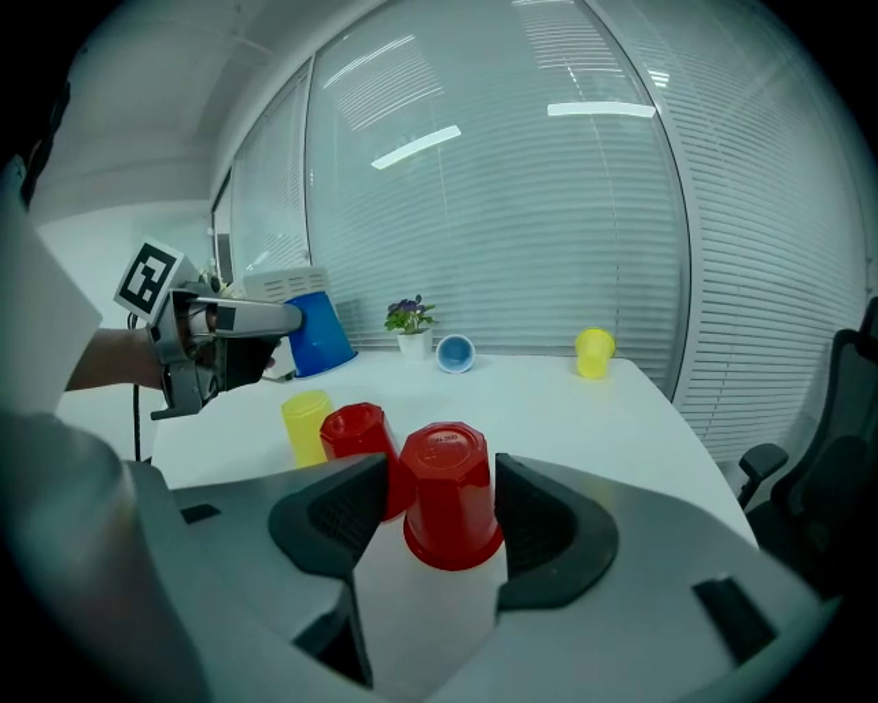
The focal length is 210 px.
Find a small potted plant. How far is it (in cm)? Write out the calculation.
Position in the image: (406, 316)
Edge pixels: (407, 357), (410, 300)
Size in the image = √((410 − 407)² + (357 − 300)²) = 57 px
True size ≈ 13.1 cm
Distance from the camera = focal length × true size / size in the image = 210 × 13.1 / 57 = 48.3 cm
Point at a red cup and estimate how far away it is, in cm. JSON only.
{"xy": [453, 530], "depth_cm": 8.1}
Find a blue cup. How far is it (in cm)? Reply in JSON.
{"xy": [321, 348], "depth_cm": 17.8}
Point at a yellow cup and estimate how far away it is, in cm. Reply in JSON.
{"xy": [596, 345], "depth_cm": 29.3}
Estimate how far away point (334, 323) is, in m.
0.19
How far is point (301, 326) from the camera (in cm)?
17.1
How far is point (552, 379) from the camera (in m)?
0.32
